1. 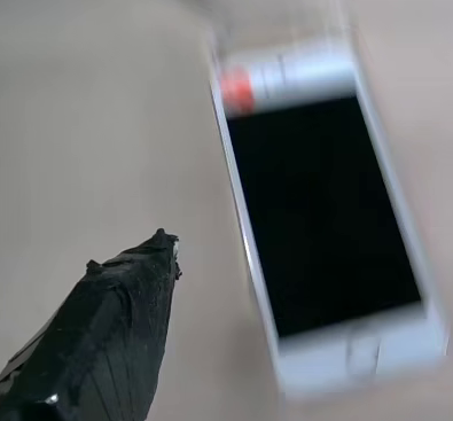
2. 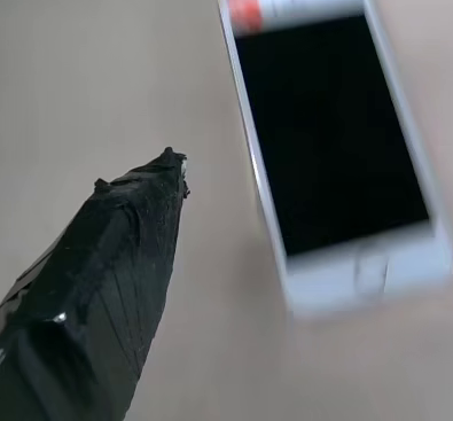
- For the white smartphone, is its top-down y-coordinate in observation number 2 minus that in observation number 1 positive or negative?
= negative
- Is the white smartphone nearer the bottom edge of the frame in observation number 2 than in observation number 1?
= no
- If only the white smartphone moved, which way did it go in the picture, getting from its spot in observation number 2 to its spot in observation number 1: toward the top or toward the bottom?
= toward the bottom
